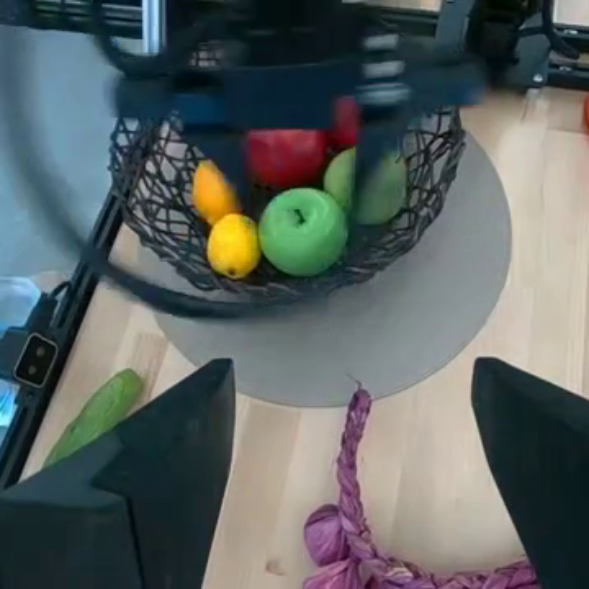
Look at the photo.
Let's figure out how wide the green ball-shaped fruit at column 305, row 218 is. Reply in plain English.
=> Around 7.9 centimeters, I'd say.
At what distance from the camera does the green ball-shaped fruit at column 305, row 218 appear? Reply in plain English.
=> About 45.9 centimeters from the camera.
